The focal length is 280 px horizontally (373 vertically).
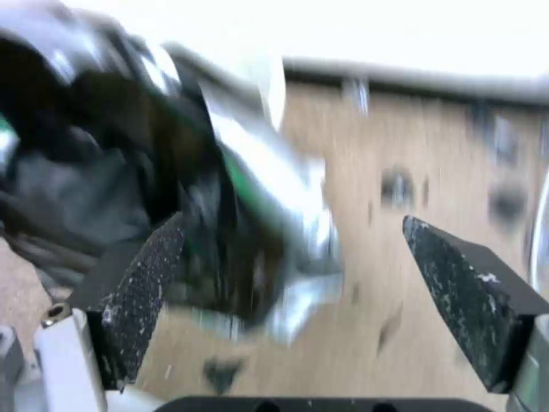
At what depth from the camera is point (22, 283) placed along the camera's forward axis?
57.9 centimetres

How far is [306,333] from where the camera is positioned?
473 mm

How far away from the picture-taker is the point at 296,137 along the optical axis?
635 mm

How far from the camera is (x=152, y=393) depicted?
46.5cm

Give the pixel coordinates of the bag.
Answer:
(108, 160)

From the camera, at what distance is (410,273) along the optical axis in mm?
486

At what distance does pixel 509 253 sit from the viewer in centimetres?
47.9
